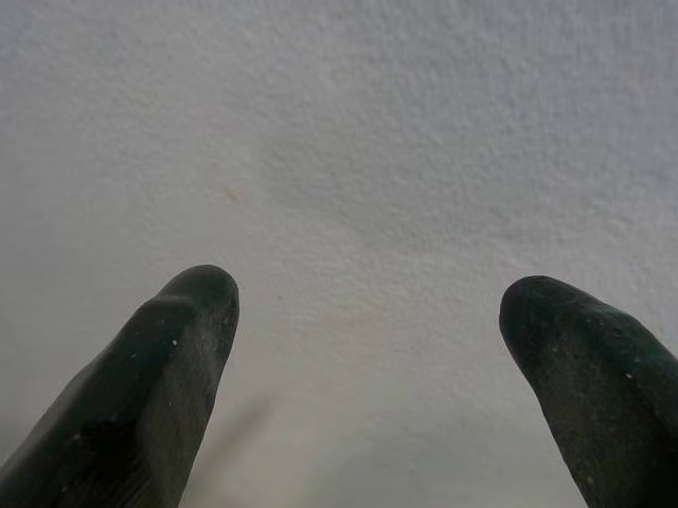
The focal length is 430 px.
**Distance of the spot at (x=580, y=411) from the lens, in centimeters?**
around 7.6 cm

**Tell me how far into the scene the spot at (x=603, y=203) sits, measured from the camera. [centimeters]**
around 14.8 cm

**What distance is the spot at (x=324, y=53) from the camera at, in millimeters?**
around 139 mm

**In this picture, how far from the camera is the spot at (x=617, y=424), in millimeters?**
around 66 mm

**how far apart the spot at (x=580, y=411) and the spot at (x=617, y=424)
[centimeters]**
around 1.0 cm

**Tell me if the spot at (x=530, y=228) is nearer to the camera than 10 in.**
yep

